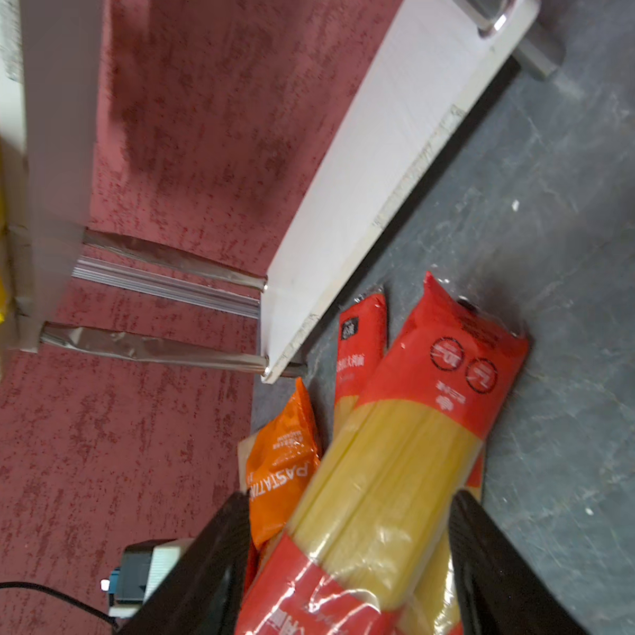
In the camera image, which side of the orange bag located at (284, 459) is the hand on: right or left?

right

Do the gripper's fingertips sit within 20cm of the long yellow spaghetti pack located at (365, 527), measured in a straight line?

yes

If a person carried the orange bag located at (284, 459) to the long yellow spaghetti pack located at (365, 527), would they be moving it farther from the camera or closer to the camera?

closer

